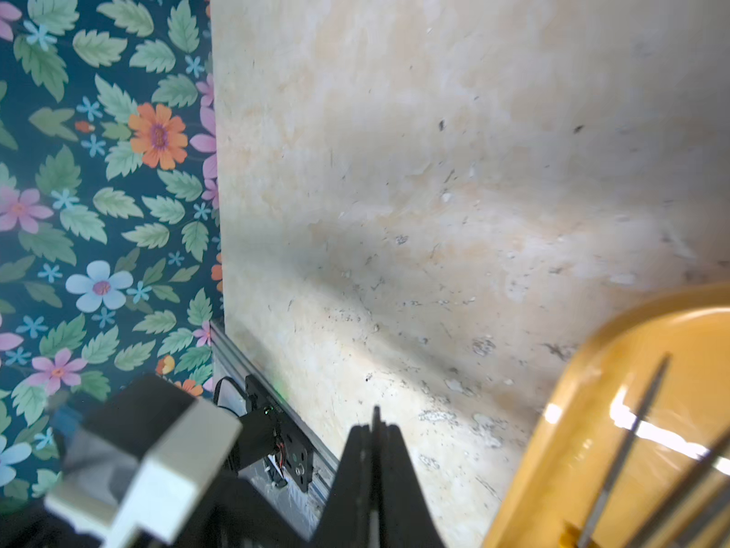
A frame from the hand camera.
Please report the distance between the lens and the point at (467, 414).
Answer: 9in
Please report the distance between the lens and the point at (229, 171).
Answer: 20in
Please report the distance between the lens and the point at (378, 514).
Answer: 3in
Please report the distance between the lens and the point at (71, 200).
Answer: 19in
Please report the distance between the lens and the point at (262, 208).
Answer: 17in
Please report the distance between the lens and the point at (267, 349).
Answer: 19in
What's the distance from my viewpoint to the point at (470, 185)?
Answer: 8in
